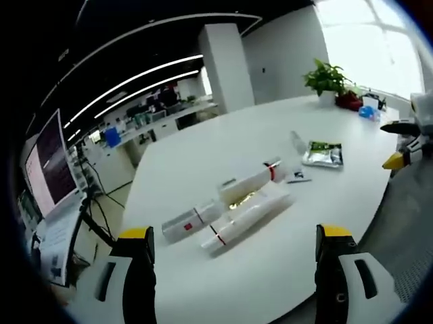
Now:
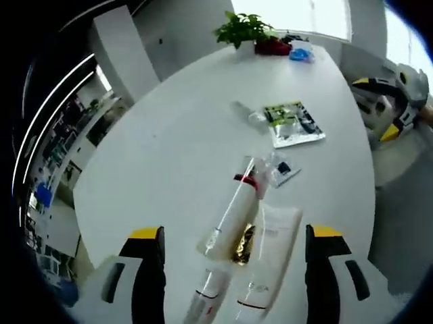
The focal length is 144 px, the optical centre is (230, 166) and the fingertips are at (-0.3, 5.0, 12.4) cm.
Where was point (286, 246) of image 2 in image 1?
[268, 207]
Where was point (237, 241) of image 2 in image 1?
[240, 196]
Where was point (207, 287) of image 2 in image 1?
[204, 212]
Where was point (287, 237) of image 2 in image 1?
[271, 202]
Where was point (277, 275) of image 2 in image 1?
[249, 222]
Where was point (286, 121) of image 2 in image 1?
[321, 152]
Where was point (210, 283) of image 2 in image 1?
[205, 209]
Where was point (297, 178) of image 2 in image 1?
[306, 183]
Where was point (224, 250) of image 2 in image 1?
[228, 196]
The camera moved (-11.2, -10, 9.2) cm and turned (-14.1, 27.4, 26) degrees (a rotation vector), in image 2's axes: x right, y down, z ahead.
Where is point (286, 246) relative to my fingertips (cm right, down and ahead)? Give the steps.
Match in image 1: (268, 207)
Lens distortion: too large to triangulate
Depth by eye: about 15.5 cm
Right of the camera: about 7.3 cm
Down from the camera: about 10.5 cm
Offset = (right, down, depth) - fingertips = (7.3, 10.5, 15.5) - (-0.3, 5.0, 12.4) = (7.6, 5.5, 3.1) cm
Between the fingers? no
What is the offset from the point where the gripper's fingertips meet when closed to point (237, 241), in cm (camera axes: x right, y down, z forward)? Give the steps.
Match in image 1: (240, 196)
Lens distortion: too large to triangulate
Depth by eye: about 18.6 cm
Right of the camera: about 1.0 cm
Down from the camera: about 10.9 cm
Offset = (right, down, depth) - fingertips = (1.0, 10.9, 18.6) - (-0.3, 5.0, 12.4) = (1.3, 5.9, 6.2) cm
Between the fingers? no
